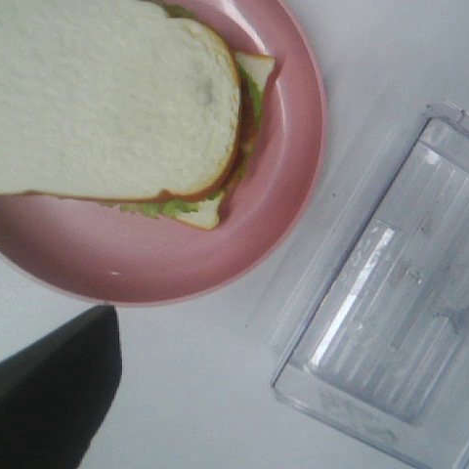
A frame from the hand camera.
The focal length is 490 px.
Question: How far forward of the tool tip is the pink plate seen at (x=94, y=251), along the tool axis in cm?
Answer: Approx. 16.6 centimeters

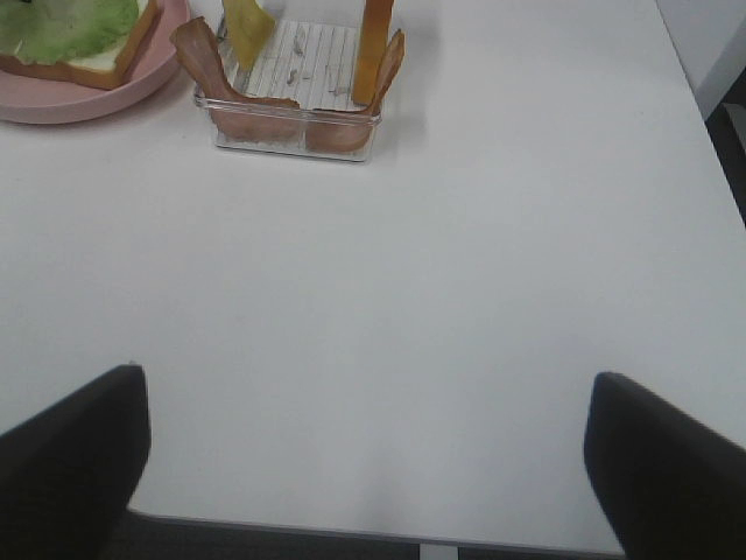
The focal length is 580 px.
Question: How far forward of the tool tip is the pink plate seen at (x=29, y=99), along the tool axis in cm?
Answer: Approx. 36.5 centimeters

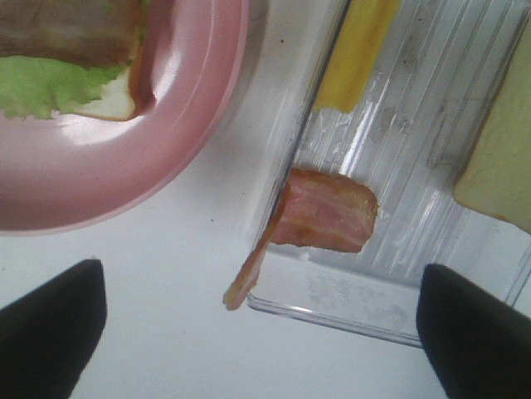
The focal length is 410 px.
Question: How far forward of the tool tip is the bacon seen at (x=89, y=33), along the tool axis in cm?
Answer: Approx. 8.2 centimeters

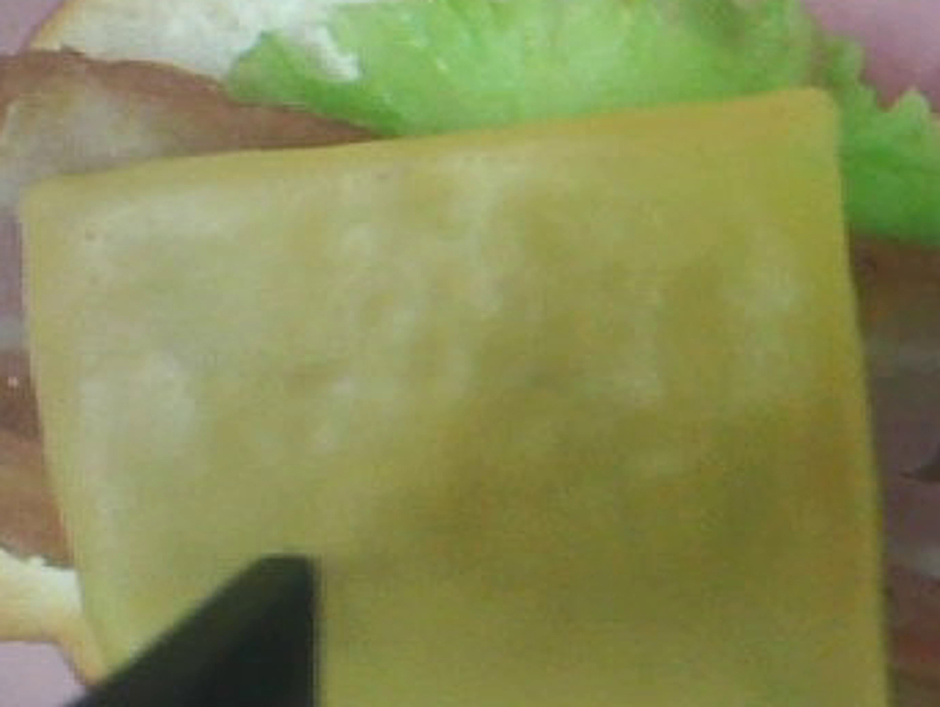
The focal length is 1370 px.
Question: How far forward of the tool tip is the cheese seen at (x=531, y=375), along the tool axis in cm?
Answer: Approx. 1.9 centimeters

